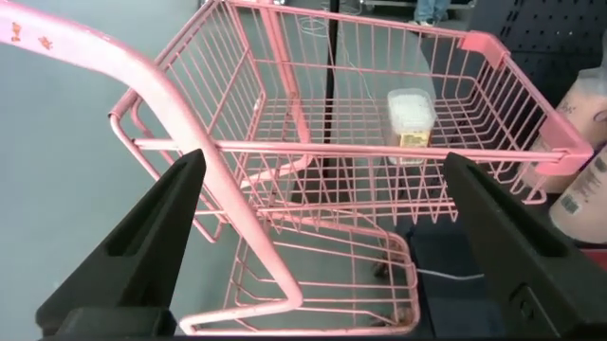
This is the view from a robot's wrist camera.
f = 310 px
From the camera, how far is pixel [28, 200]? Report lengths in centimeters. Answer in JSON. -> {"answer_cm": 107.6}
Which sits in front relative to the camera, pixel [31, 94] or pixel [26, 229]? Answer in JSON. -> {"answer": "pixel [26, 229]"}
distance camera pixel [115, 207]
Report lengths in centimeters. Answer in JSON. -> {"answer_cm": 108.2}
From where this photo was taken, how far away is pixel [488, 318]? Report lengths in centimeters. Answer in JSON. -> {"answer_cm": 77.6}
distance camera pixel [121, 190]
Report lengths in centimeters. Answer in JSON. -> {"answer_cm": 112.7}
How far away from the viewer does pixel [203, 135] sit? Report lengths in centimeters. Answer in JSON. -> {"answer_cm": 26.5}
